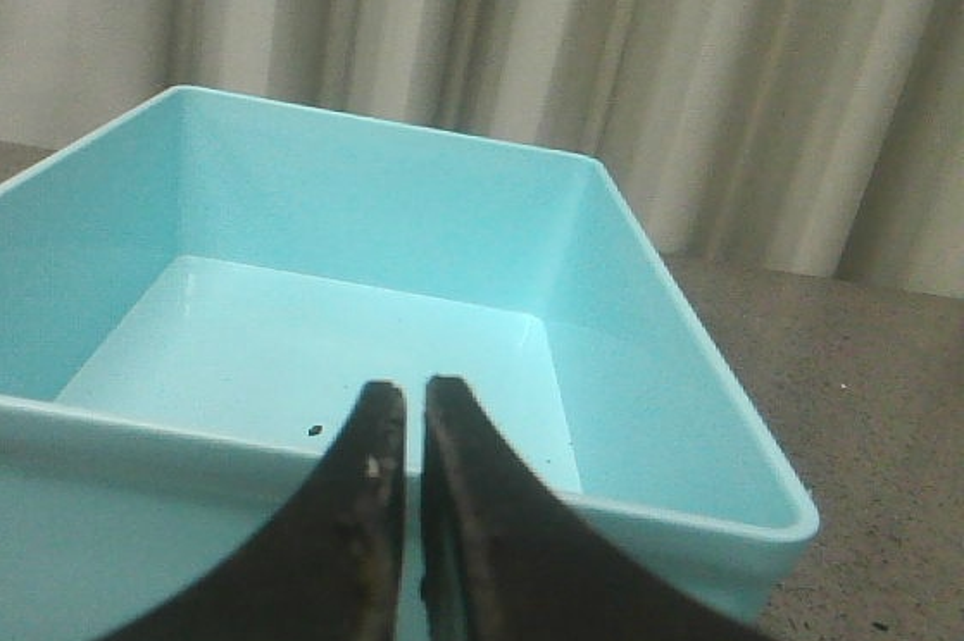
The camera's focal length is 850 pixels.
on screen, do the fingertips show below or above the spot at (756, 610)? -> above
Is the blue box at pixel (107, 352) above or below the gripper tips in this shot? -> above
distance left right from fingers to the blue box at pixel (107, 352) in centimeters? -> left 13.4 centimetres
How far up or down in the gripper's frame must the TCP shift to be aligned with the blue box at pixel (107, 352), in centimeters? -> down 11.1 centimetres
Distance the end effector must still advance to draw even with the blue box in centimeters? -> 24.9 centimetres
